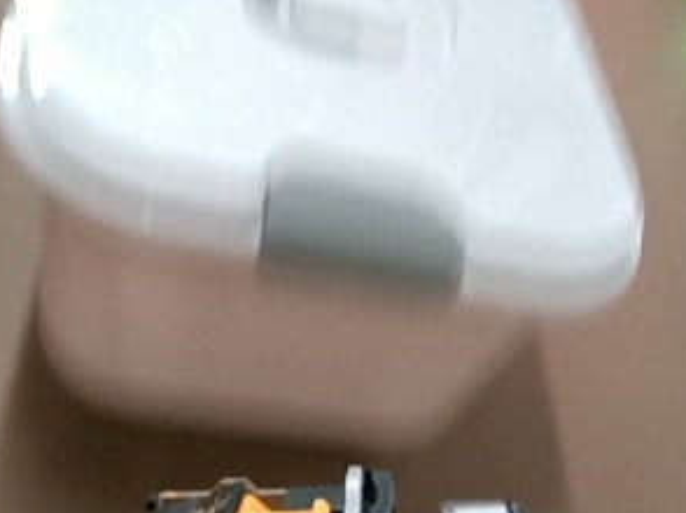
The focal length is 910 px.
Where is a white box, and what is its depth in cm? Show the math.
Pixel: (292, 40)
Edge pixels: (0, 33), (638, 245)
Apparent size = √((638 − 0)² + (245 − 33)²) = 672 px
Actual size ≈ 23.4 cm
Depth = focal length × actual size ÷ apparent size = 910 × 23.4 ÷ 672 = 31.7 cm
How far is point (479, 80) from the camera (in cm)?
37.1
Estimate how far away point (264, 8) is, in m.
0.35
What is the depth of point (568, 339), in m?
0.51
